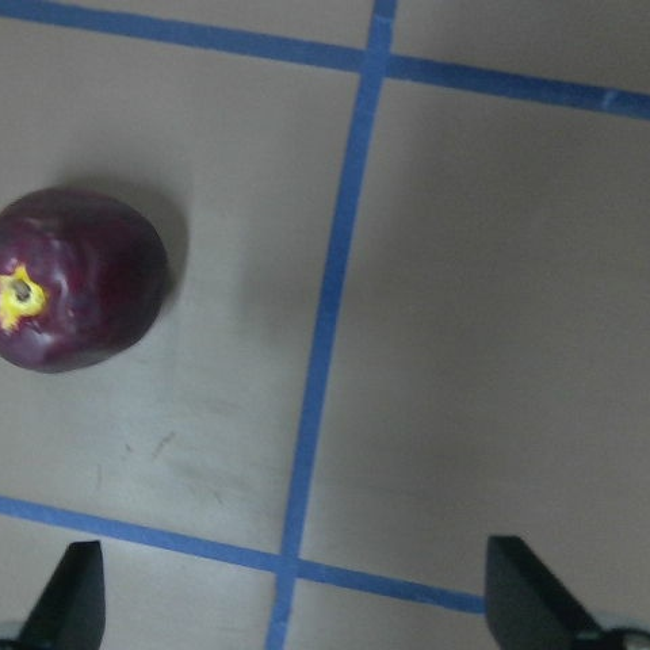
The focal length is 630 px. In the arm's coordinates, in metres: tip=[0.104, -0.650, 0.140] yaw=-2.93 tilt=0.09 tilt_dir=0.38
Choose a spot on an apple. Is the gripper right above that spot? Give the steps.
Apple: at (68, 271)
Spot straight below the gripper: (297, 408)
Gap right in the image: about -0.080 m
Gap up in the image: about 0.071 m
Image right, in the arm's axes = (cos(yaw), sin(yaw)) = (cos(-2.93), sin(-2.93)) = (-0.978, -0.210)
Image up, in the arm's axes = (-sin(yaw), cos(yaw)) = (0.210, -0.978)
Move = gap right * image right + gap up * image up = -0.080 * (-0.978, -0.210) + 0.071 * (0.210, -0.978) = (0.093, -0.053) m
Goal = tip + move = (0.104, -0.650) + (0.093, -0.053) = (0.197, -0.703) m
Distance to move = sqrt(0.093^2 + (-0.053)^2) = 0.107 m
Lined up (within 0.02 m)? 0.107 >= 0.02, so no
